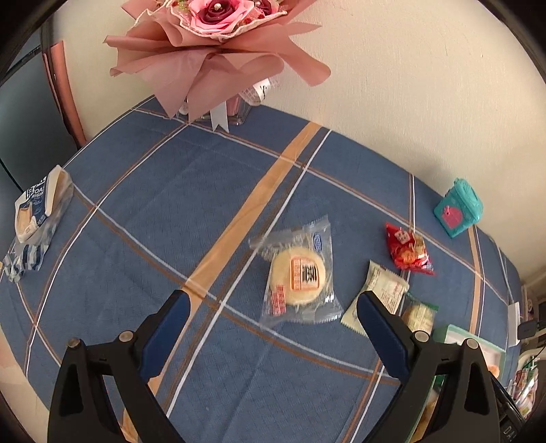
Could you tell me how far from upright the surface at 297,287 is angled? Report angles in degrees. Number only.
61
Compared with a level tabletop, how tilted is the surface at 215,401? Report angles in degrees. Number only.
0
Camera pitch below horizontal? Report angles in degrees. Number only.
58
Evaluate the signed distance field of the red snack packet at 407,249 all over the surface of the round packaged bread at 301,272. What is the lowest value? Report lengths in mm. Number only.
99
